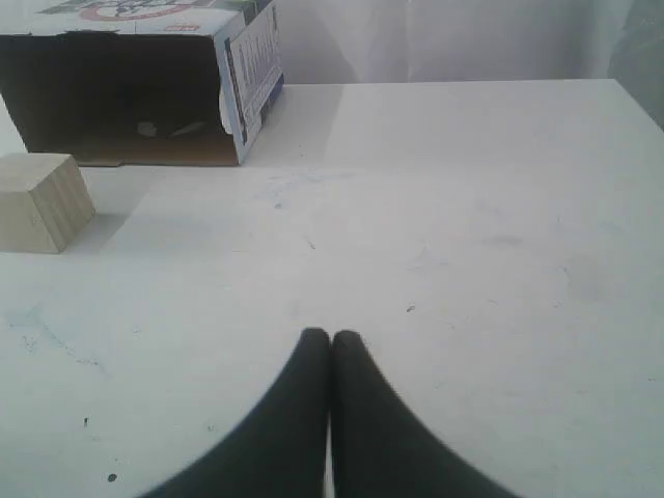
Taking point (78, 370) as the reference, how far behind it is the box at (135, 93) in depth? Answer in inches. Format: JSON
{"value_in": 14.4}
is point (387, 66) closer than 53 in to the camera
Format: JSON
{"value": true}
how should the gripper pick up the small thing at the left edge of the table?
grip it gently by two opposite sides
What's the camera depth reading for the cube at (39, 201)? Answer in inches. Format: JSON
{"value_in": 15.8}
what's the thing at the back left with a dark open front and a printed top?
an open cardboard box
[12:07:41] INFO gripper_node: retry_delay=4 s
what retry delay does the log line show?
the retry delay is 4 s.
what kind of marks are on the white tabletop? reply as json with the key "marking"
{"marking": "dark specks and faint smudges"}
